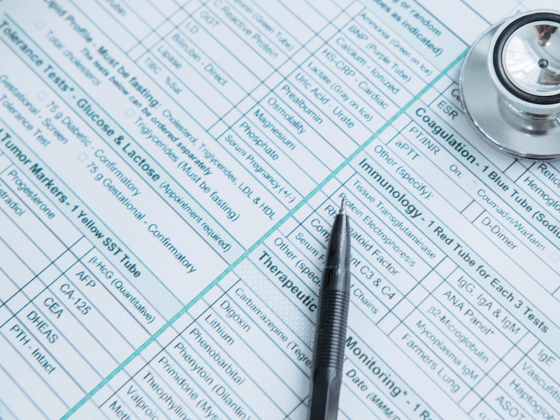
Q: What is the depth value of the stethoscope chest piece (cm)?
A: 24.3 centimetres.
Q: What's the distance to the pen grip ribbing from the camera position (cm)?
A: 23.0 centimetres.
